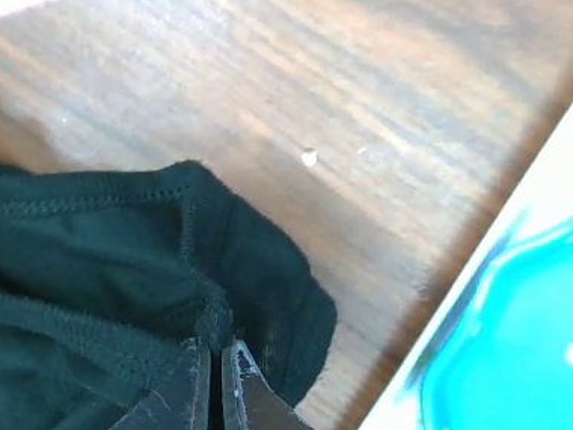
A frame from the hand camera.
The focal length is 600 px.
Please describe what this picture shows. The picture shows a close view of a dark, stitched piece of fabric at the tips of a gripper on a wood-grained surface, with part of a bright blue and white object at the right.
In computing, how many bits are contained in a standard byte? Eight bits
What's the distance from my viewpoint to the spot at pixel (30,364), in m? 0.233
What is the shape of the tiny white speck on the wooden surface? The speck is roughly round.
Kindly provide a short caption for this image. Gripper at dark fabric on a wooden surface
Quick one: depth of the fabric at (32,301), in m? 0.202
Are the camera and the spot at pixel (368,210) less than 0.5 m apart? (Y/N) Y.
